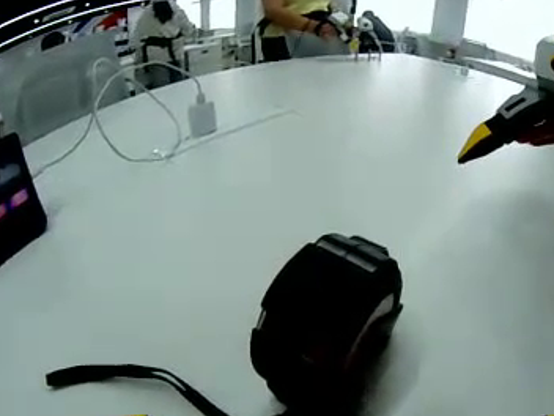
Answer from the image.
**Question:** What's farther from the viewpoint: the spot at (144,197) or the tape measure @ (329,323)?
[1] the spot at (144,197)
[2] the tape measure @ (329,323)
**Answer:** 1

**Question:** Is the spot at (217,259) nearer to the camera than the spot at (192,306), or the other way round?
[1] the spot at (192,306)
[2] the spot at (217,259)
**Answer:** 1

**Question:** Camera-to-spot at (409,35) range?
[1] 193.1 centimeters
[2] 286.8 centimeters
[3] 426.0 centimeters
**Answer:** 3

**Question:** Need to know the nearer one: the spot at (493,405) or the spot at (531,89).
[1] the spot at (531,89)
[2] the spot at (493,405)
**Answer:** 2

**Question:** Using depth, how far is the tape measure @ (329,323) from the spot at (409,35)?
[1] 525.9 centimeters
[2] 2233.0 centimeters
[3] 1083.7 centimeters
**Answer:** 1

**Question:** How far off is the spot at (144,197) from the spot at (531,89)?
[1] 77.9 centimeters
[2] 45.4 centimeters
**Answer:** 2

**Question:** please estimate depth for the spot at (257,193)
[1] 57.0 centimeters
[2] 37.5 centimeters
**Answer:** 2

